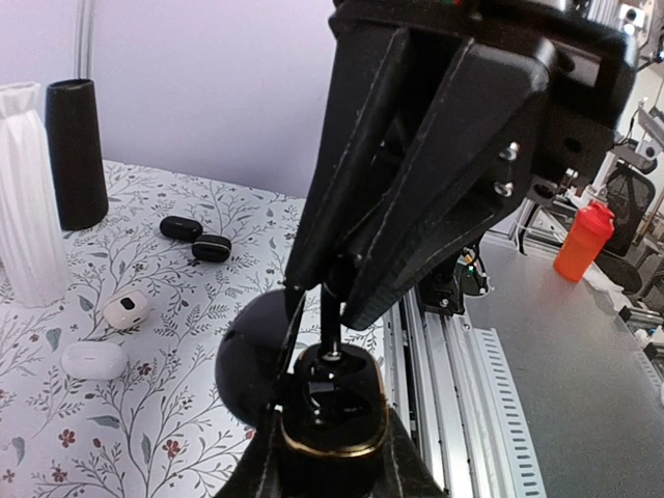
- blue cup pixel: not in this picture
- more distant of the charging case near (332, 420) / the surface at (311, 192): the surface at (311, 192)
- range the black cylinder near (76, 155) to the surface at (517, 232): 0.833 m
